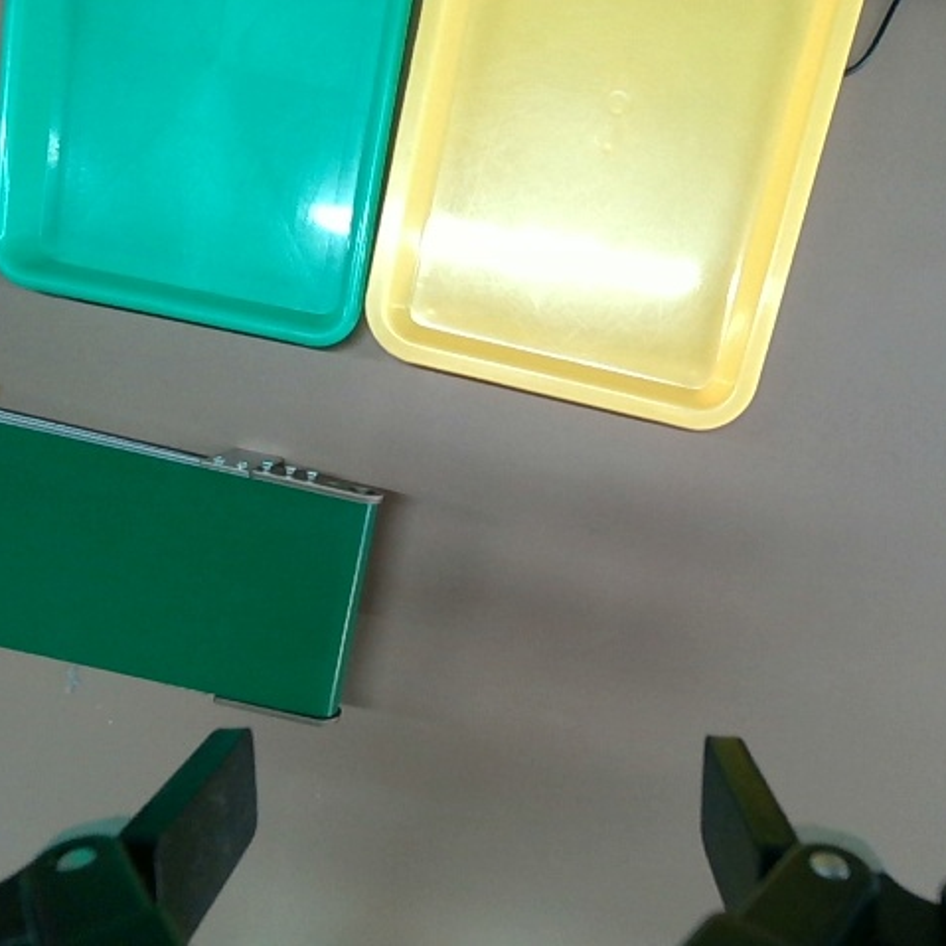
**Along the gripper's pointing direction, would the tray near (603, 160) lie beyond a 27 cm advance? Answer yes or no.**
yes

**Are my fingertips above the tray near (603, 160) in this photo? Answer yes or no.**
No.

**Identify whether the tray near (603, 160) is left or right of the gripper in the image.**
Right, I think.

